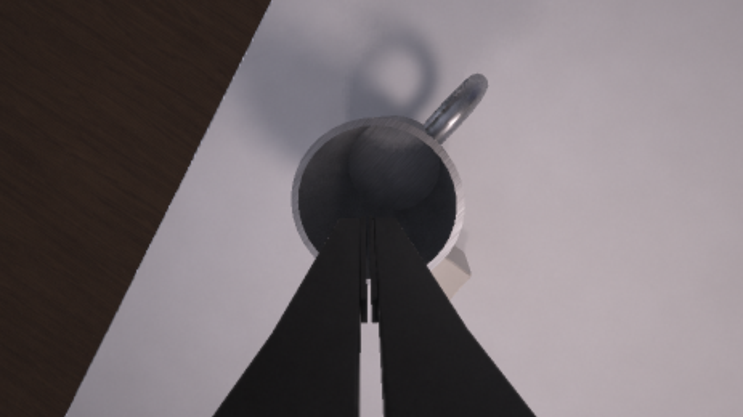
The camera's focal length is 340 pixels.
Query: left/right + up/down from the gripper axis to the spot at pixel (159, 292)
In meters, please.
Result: Left: 0.180 m, then down: 0.146 m.
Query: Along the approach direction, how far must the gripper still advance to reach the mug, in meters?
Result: Roughly 0.135 m.
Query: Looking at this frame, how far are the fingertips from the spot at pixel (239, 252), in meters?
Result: Roughly 0.206 m.
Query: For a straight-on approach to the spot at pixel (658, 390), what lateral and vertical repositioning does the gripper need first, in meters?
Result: Right: 0.215 m, then down: 0.182 m.
